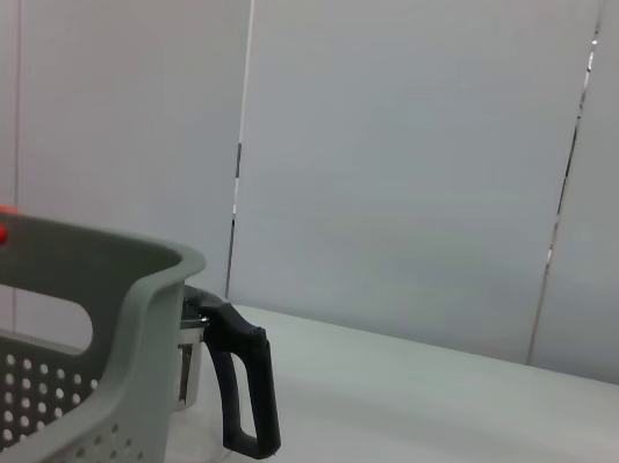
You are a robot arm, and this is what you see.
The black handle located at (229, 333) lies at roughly 0.475 m from the camera.
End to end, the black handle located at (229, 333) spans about 0.111 m.
